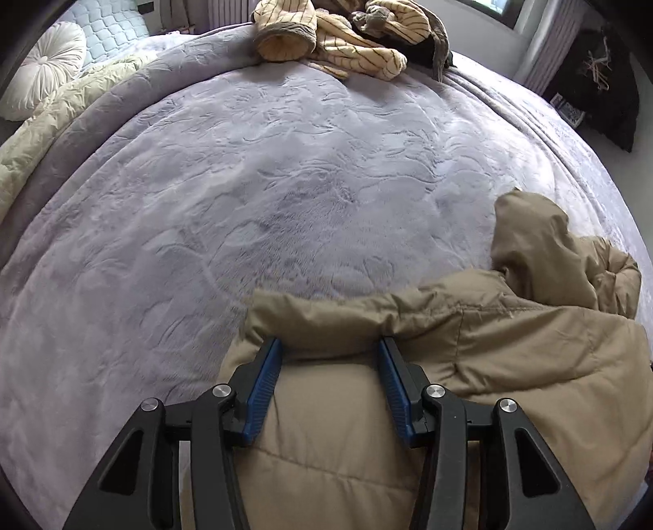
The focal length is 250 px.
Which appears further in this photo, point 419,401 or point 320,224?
point 320,224

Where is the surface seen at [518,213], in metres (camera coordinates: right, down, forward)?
(0.130, -0.044, 0.132)

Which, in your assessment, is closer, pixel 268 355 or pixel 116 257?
pixel 268 355

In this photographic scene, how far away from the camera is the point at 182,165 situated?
0.196 metres

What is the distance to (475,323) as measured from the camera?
98 mm

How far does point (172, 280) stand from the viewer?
0.480 ft

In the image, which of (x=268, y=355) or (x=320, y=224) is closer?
(x=268, y=355)

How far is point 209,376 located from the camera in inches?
4.95

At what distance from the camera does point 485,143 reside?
10.42 inches

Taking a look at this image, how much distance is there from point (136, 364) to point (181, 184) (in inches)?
6.00

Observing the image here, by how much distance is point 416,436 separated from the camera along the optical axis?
0.060m

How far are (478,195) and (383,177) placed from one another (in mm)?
101

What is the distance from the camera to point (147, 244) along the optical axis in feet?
0.516

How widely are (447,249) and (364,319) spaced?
106 mm

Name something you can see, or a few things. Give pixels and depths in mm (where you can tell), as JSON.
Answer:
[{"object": "cream blanket", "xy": [41, 135]}, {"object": "tan padded hooded jacket", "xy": [509, 350]}, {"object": "dark garment", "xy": [596, 82]}, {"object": "lavender bedspread", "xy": [265, 183], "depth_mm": 185}, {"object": "round white cushion", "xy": [44, 69]}]

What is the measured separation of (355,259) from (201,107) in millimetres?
292

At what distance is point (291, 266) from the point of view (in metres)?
0.156

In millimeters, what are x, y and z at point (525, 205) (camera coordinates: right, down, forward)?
(136, -50, 129)
